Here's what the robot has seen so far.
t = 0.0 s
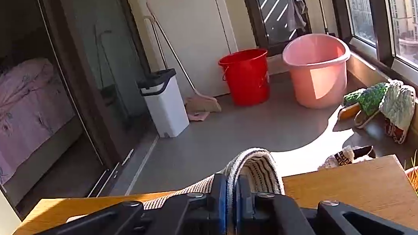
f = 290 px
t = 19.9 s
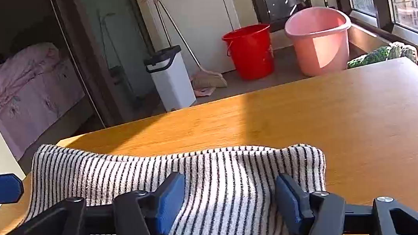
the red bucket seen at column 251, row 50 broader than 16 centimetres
Yes
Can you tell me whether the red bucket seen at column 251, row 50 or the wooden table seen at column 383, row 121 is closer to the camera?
The wooden table
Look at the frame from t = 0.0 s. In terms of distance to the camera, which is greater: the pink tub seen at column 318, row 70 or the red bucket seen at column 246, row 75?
The red bucket
